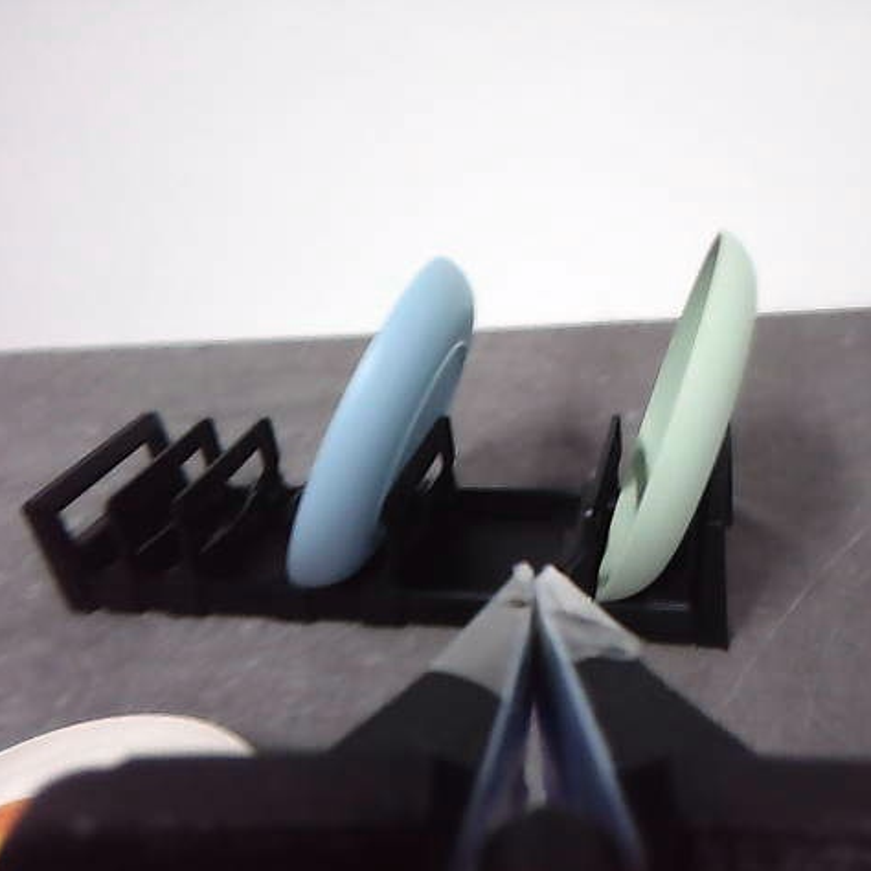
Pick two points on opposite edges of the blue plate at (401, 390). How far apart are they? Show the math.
Physical size ≈ 18.2 cm
Opposite edges: (303, 584), (460, 272)
Size in pixels = sqrt((460 - 303)^2 + (584 - 272)^2) = 349 px
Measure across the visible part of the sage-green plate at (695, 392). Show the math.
Physical size ≈ 17.4 cm
Opposite edges: (622, 597), (745, 255)
Size in pixels = sqrt((745 - 622)^2 + (597 - 255)^2) = 363 px
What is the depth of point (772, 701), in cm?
38.6
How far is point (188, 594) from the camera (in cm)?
49.1
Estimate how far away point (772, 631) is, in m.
0.43
